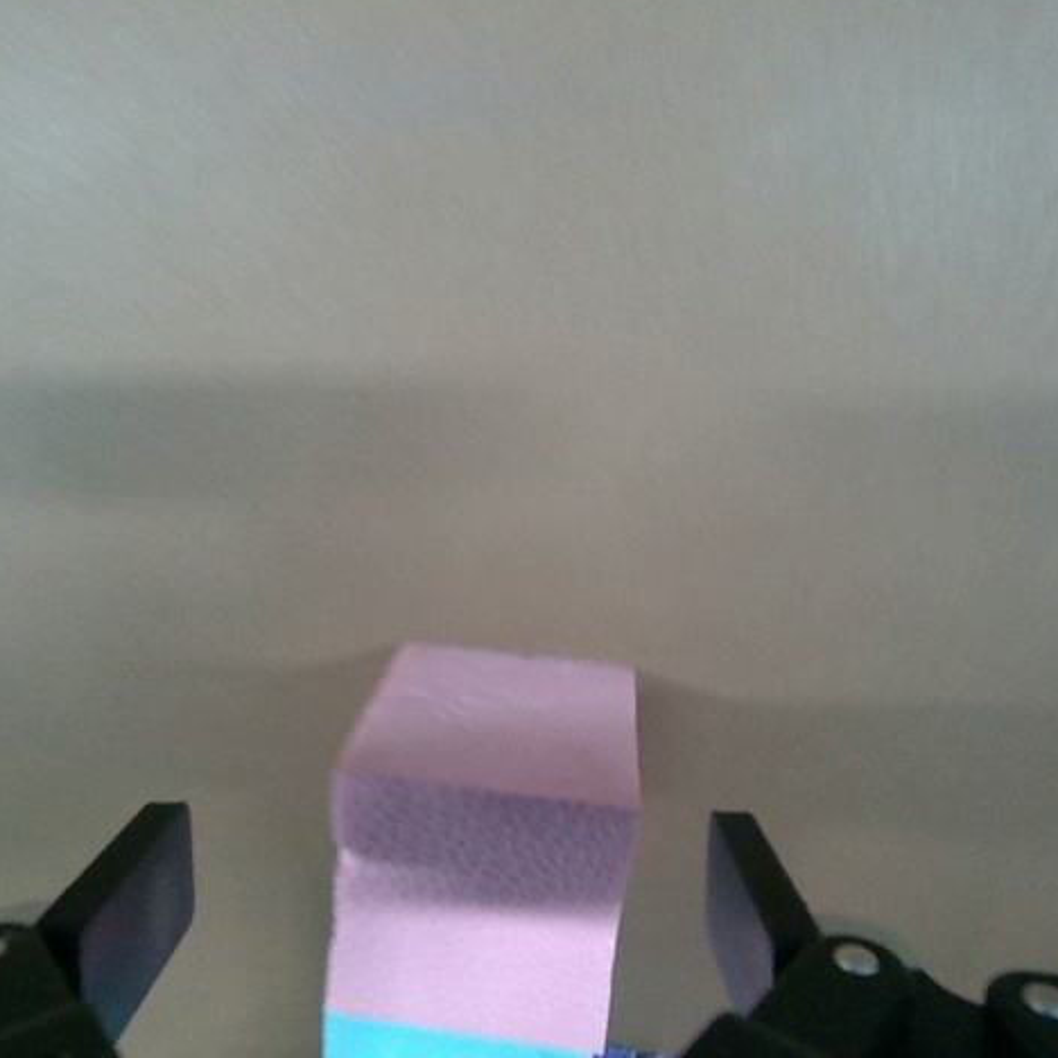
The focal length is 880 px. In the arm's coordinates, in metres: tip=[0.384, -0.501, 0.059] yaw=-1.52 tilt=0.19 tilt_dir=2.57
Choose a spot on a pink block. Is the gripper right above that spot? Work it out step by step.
Pink block: pixel (487, 844)
Where the gripper would land: (457, 836)
Offset right in the image ≈ 0.006 m
Offset up in the image ≈ -0.002 m
Image right, in the arm's axes = (cos(yaw), sin(yaw)) = (cos(-1.52), sin(-1.52)) = (0.051, -0.999)
Image up, in the arm's axes = (-sin(yaw), cos(yaw)) = (0.999, 0.051)
Move = offset right · image right + offset up · image up = 0.006 · (0.051, -0.999) + (-0.002) · (0.999, 0.051) = (-0.002, -0.006) m
Target = tip + move = (0.384, -0.501) + (-0.002, -0.006) = (0.382, -0.507) m
Distance to move = √((-0.002)² + (-0.006)²) = 0.006 m
Lined up (within 0.02 m)? 0.006 < 0.02, so yes
